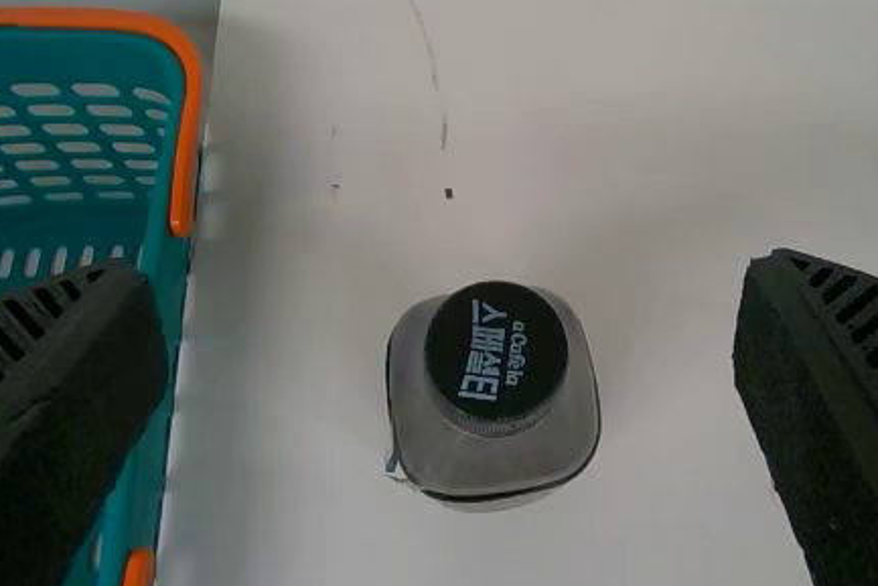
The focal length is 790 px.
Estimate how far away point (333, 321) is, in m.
0.380
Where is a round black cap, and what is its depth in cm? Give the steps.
Pixel: (497, 341)
Endpoints: (496, 282), (496, 434)
Apparent size = 434 − 282 = 152 px
Physical size ≈ 4.0 cm
Depth = focal length × physical size ÷ apparent size = 790 × 4.0 ÷ 152 = 20.8 cm
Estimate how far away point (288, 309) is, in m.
0.381
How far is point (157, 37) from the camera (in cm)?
37.8
